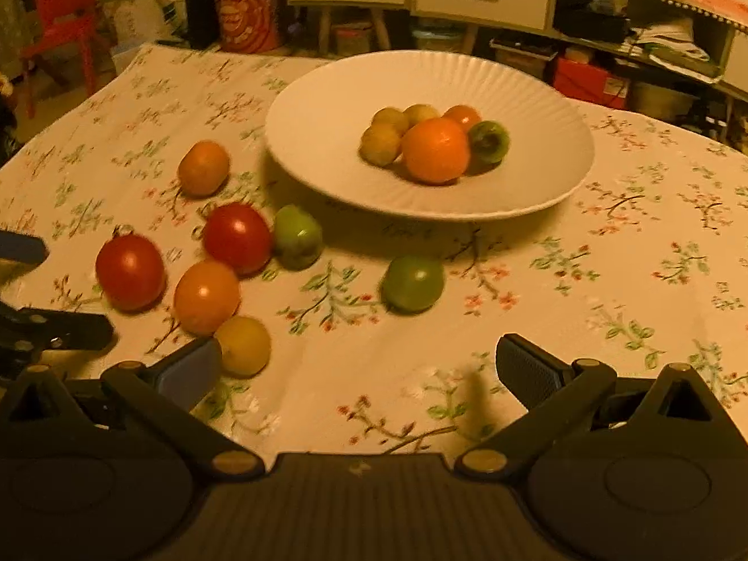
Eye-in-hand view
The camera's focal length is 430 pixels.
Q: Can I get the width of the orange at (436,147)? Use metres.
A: 0.039 m
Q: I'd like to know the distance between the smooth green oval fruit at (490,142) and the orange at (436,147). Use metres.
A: 0.036 m
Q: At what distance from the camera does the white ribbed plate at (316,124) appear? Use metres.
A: 0.277 m
